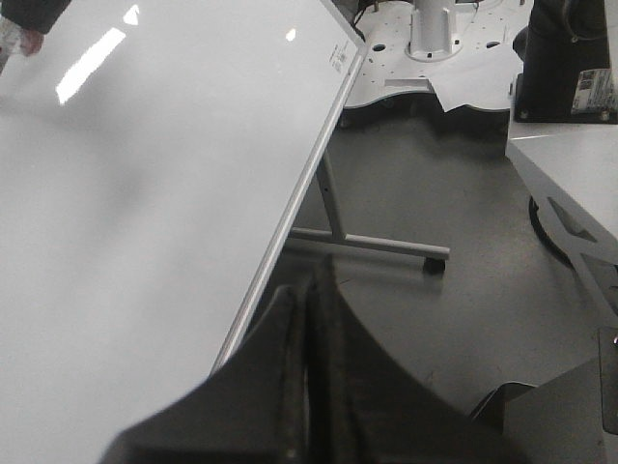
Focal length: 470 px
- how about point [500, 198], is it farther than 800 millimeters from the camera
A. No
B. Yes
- B. Yes
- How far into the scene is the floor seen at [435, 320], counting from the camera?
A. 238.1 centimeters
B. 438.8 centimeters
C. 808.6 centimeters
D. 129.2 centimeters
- D. 129.2 centimeters
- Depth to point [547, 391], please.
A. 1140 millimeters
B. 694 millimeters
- B. 694 millimeters
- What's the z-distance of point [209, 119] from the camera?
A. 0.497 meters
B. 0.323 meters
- A. 0.497 meters
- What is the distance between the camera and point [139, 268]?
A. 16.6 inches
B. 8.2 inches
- A. 16.6 inches
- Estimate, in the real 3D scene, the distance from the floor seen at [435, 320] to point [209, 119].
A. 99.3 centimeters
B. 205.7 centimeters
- A. 99.3 centimeters
